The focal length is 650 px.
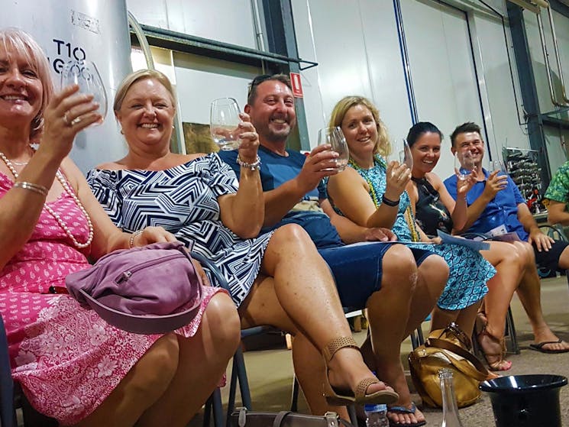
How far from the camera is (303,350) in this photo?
1847mm

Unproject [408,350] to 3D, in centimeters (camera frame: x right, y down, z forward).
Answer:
(68, 75, 356)

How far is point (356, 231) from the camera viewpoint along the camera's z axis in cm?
243

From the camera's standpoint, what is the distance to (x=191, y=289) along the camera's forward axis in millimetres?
1256

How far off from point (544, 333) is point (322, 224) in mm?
1522

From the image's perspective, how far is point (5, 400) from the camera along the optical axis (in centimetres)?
116

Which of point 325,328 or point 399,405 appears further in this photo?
point 399,405

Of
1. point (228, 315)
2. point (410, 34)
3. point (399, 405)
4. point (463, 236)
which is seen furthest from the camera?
point (410, 34)

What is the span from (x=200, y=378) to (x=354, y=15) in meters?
5.66

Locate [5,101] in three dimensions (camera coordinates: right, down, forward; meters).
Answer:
(-0.65, -0.26, 1.50)

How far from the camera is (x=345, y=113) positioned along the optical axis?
2662 millimetres

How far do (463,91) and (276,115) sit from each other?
6.16 meters

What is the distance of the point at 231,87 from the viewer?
521 centimetres

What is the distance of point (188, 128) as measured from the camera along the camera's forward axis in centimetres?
473

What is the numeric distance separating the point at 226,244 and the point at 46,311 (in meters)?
0.73

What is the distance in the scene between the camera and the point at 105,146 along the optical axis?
2.46m

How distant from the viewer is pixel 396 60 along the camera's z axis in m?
6.96

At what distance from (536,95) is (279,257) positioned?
8553 mm

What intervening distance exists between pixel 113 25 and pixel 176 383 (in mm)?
1703

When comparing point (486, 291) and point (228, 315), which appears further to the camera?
point (486, 291)

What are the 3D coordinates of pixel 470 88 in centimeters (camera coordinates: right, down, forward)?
(239, -160, 827)

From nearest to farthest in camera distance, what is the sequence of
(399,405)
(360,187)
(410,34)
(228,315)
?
(228,315) → (399,405) → (360,187) → (410,34)

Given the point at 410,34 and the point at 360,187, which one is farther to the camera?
the point at 410,34
